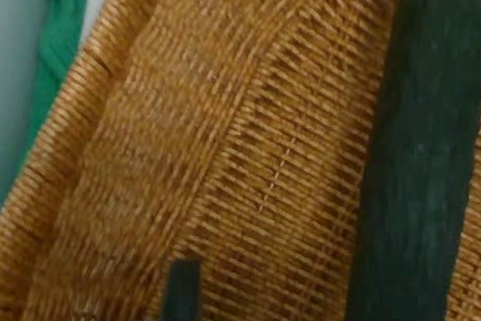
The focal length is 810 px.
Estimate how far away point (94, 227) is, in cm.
32.2
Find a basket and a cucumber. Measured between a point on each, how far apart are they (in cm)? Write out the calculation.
Basket: pixel (205, 134), depth: about 33.8 cm
Cucumber: pixel (417, 176), depth: about 28.8 cm
Difference across the image: about 7.9 cm
Depth difference = 33.8 - 28.8 = 5.0 cm
Distance = sqrt(difference across the image^2 + depth difference^2) = sqrt(7.9^2 + 5.0^2) = 9.3 cm
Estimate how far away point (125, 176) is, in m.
0.327
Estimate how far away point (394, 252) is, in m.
0.284
